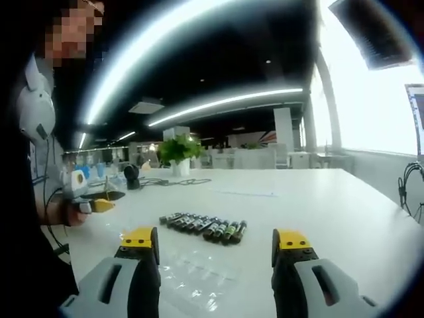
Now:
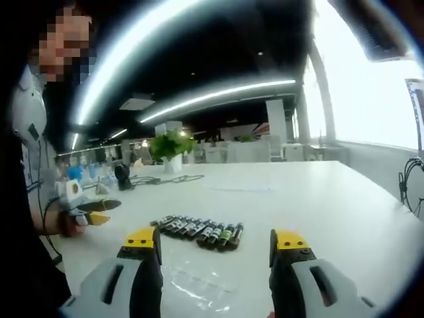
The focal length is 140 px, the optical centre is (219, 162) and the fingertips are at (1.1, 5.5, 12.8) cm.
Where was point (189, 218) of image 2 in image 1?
[197, 216]
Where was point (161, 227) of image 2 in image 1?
[170, 222]
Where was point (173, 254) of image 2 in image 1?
[180, 246]
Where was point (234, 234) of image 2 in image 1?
[237, 229]
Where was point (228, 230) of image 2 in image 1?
[233, 226]
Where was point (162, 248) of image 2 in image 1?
[161, 246]
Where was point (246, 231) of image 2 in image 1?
[249, 228]
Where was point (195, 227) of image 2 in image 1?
[202, 223]
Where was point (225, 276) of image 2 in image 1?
[227, 266]
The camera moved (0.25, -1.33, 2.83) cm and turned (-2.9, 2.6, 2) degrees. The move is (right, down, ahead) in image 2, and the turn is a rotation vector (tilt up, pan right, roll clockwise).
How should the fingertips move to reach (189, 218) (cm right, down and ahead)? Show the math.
Same point in image 1: (197, 216)
Lens distortion: small
Without the rotation = (197, 216) rotated by (2.9, -2.6, -2) degrees = (193, 209)
Disparity in y = 209 - 218 = -9 px, too small to triangulate
Estimated depth ≈ 30.6 cm
Right of the camera ≈ -6.9 cm
Down from the camera ≈ 13.2 cm
From the fingertips = (right, down, depth) - fingertips = (-6.9, 13.2, 30.6) - (1.1, 5.5, 12.8) = (-8.0, 7.7, 17.8) cm
Is that point where the fingertips would close? no
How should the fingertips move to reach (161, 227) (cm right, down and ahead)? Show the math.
Same point in image 1: (170, 222)
Lens distortion: too large to triangulate
Estimated depth ≈ 27.6 cm
Right of the camera ≈ -13.0 cm
Down from the camera ≈ 14.7 cm
From the fingertips = (right, down, depth) - fingertips = (-13.0, 14.7, 27.6) - (1.1, 5.5, 12.8) = (-14.1, 9.2, 14.8) cm
Is that point where the fingertips would close? no
